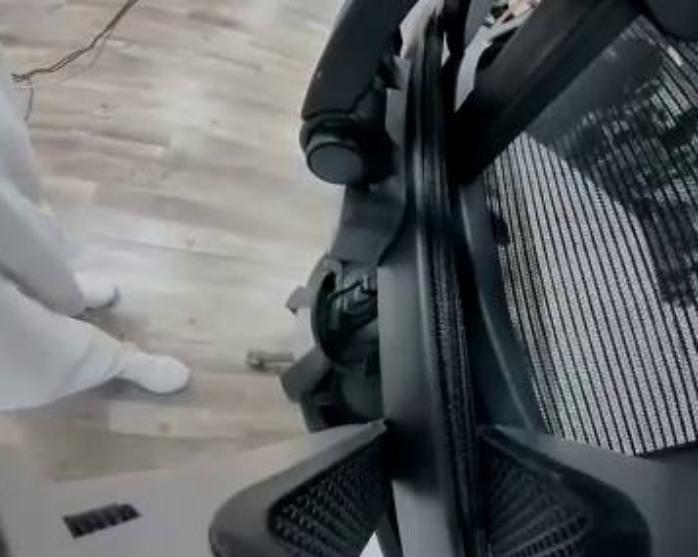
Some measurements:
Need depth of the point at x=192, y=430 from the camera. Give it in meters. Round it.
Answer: The depth is 0.81 m.
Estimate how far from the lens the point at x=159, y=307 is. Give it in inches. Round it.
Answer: The camera is 35 in from the point at x=159, y=307.
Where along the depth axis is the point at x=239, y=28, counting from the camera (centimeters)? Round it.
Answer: 131 cm.
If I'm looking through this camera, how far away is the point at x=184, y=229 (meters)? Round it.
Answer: About 0.98 m from the camera.
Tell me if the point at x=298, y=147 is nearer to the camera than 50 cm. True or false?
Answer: False
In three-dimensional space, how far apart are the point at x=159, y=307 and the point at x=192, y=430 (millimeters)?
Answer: It comes to 371 mm.
